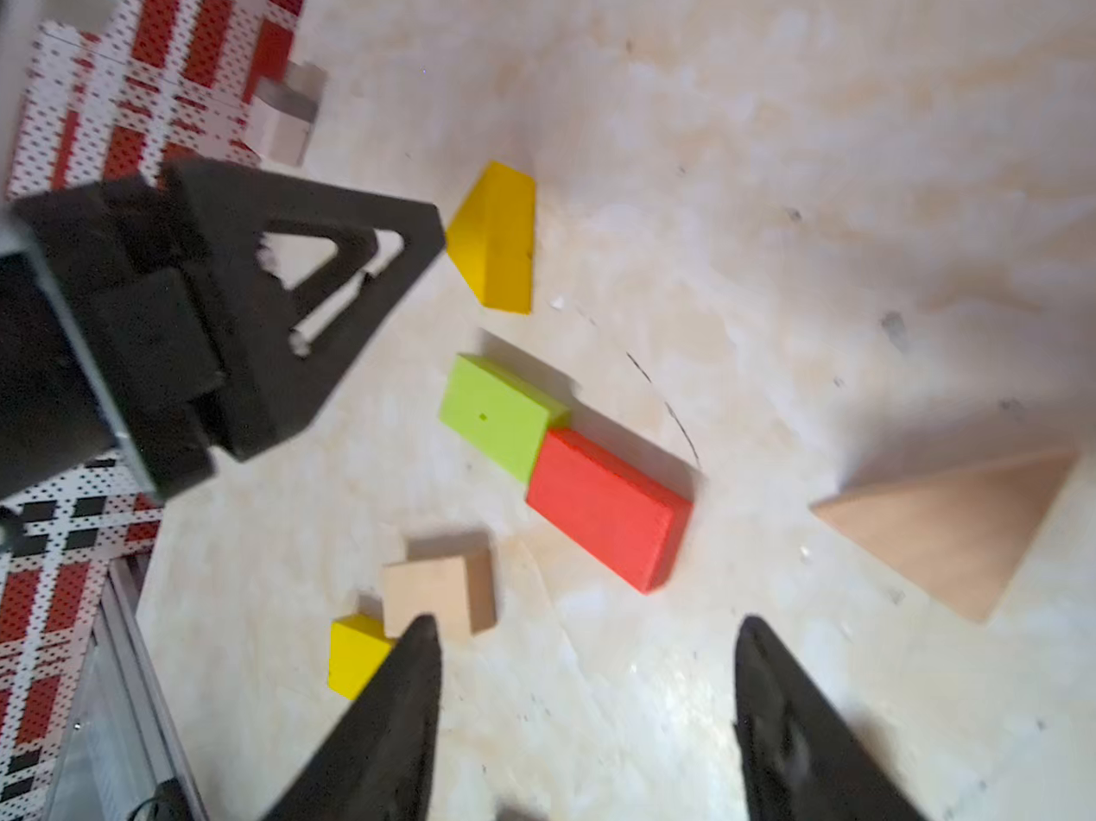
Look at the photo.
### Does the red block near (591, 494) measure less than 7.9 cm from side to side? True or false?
true

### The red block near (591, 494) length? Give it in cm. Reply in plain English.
End to end, the red block near (591, 494) spans about 5.8 cm.

